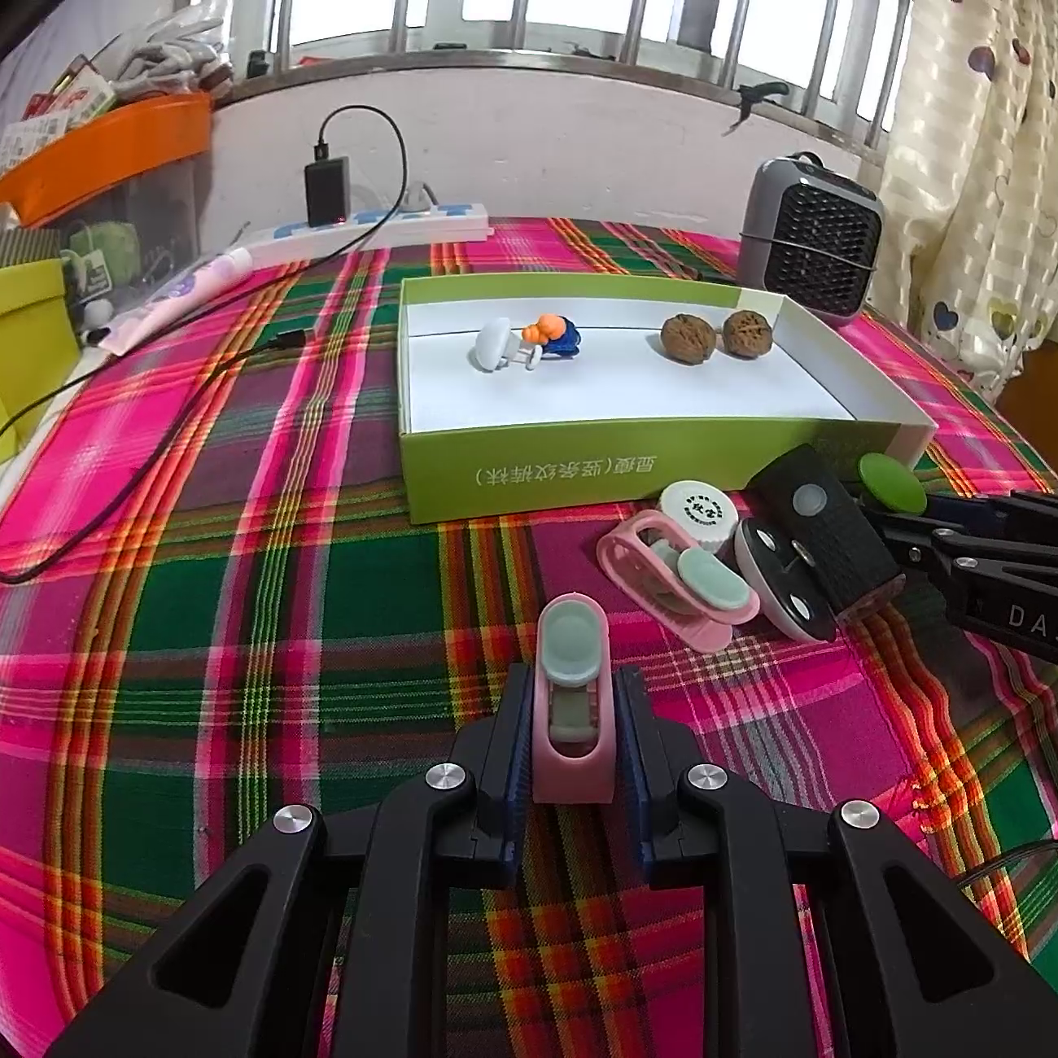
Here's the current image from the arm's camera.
Camera stays still; the white round cap located at <701, 509> moves. Right or left to be horizontally centred?
[A] left
[B] right
[A]

Quick check: is the white round cap located at <701, 509> more than 0.5 in wide?
[A] No
[B] Yes
[B]

